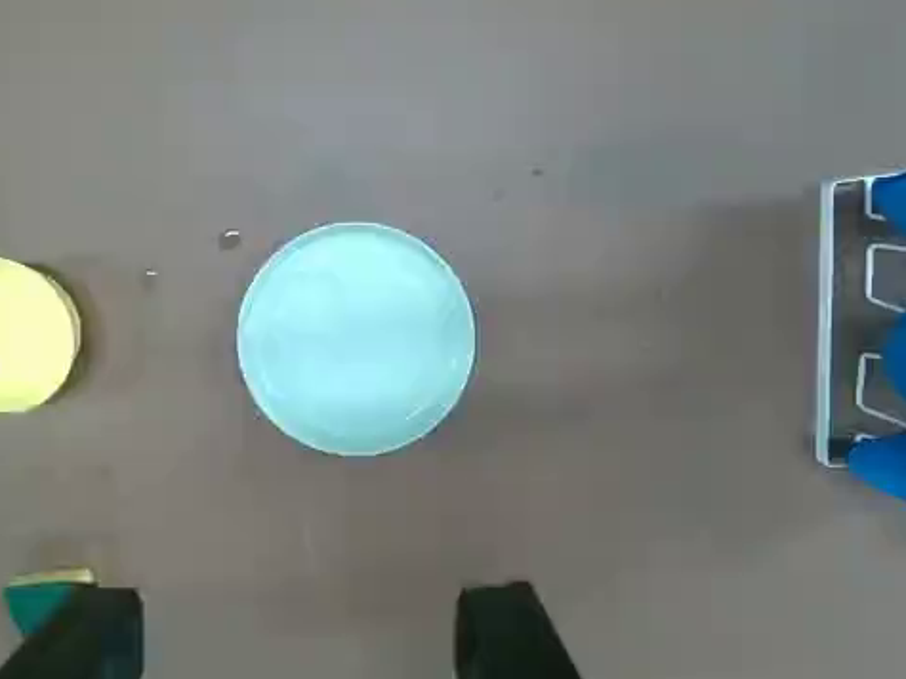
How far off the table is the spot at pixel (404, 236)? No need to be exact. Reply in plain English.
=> Measured up from the table, the spot at pixel (404, 236) is at 2 cm.
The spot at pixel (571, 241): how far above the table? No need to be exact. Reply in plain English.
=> Measured up from the table, the spot at pixel (571, 241) is at 0 cm.
